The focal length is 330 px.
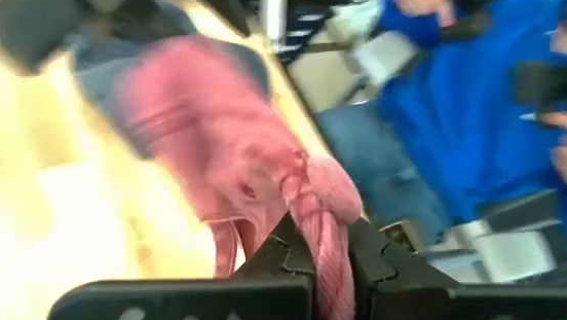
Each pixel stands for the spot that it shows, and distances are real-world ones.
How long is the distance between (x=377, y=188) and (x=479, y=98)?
0.962ft

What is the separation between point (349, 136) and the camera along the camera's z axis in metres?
0.776

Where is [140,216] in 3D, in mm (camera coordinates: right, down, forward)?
(-129, 51, 306)

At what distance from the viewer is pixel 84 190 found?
0.293 m

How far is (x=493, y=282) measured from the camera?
65.5 centimetres

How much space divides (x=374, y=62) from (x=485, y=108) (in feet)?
0.867

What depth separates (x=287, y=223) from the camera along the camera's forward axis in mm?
83

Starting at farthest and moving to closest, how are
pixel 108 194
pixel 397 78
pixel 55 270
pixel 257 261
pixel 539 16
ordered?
1. pixel 397 78
2. pixel 539 16
3. pixel 108 194
4. pixel 55 270
5. pixel 257 261

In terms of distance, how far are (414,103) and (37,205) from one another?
0.761m

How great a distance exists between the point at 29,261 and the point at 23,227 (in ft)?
0.088

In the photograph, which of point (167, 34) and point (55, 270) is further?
point (55, 270)

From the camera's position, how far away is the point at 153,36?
203 mm

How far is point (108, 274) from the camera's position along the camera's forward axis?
0.275 meters

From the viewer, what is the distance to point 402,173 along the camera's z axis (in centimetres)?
77.3

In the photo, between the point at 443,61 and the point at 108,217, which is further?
the point at 443,61

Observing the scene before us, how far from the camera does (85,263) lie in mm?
270

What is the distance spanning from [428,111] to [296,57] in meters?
0.343

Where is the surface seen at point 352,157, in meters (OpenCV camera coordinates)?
(0.159, -0.005, 0.752)

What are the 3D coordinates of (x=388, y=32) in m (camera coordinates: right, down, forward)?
(0.285, -0.344, 0.881)

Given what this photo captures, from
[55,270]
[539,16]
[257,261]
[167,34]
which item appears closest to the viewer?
[257,261]

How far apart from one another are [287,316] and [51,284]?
0.949 ft

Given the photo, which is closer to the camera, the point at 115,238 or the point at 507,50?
the point at 115,238

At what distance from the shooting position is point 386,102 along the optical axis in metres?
0.871
